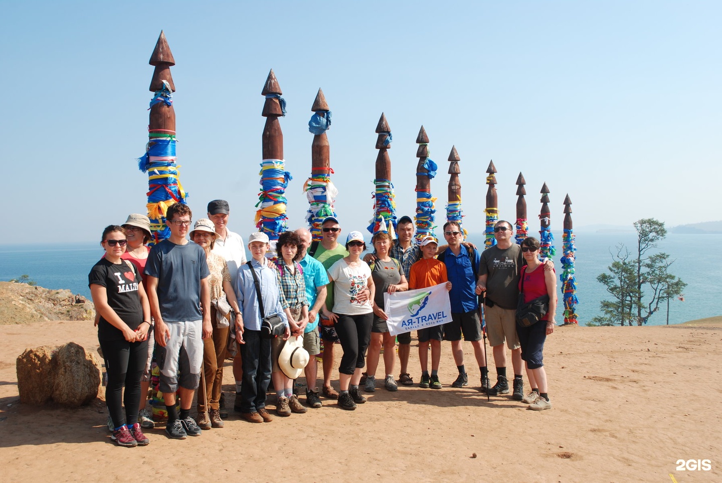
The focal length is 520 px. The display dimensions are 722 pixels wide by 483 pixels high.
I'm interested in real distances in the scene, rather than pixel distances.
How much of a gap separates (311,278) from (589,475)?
303 centimetres

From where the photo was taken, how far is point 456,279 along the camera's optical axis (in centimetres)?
630

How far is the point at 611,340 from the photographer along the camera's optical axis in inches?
449

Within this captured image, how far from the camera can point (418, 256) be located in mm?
6668

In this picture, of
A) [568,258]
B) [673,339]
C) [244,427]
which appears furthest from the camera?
[568,258]

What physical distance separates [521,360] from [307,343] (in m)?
2.65

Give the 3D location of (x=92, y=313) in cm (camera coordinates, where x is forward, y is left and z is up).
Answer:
(1562, 805, -216)

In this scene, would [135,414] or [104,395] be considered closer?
[135,414]

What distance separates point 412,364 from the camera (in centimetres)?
828

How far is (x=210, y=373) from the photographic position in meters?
4.68

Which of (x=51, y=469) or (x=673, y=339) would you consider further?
(x=673, y=339)

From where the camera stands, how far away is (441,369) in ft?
25.6

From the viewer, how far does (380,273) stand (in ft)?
19.9

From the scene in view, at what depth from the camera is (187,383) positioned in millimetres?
4398

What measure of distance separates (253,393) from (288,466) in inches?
44.1

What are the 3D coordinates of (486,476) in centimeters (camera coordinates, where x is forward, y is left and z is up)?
(393, -94, -177)

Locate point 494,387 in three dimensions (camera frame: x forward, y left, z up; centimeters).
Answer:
(629, -161, -177)

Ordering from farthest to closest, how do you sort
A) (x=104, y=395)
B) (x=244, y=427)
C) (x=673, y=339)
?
(x=673, y=339) → (x=104, y=395) → (x=244, y=427)

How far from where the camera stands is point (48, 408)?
206 inches

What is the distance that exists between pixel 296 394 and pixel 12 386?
358cm

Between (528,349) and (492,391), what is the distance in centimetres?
91

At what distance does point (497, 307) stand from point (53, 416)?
15.6 ft

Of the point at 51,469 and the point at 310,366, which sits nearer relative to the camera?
the point at 51,469
